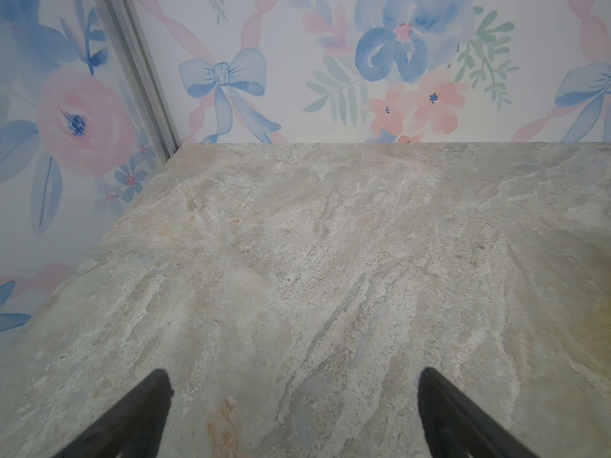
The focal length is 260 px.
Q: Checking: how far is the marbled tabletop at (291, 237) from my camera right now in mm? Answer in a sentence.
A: The marbled tabletop at (291, 237) has a depth from the camera of 281 mm.
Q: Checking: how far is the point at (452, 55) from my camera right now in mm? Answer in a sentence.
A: The point at (452, 55) has a depth from the camera of 375 mm.
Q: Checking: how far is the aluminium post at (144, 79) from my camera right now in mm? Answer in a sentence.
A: The aluminium post at (144, 79) has a depth from the camera of 393 mm.
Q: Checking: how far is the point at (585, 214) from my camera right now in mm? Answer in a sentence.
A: The point at (585, 214) has a depth from the camera of 297 mm.
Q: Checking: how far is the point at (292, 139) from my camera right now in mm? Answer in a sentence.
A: The point at (292, 139) has a depth from the camera of 462 mm.
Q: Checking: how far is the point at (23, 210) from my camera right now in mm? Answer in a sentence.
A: The point at (23, 210) has a depth from the camera of 259 mm.
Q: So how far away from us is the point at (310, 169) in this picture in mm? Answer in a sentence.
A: Seen from the camera, the point at (310, 169) lies at a depth of 382 mm.
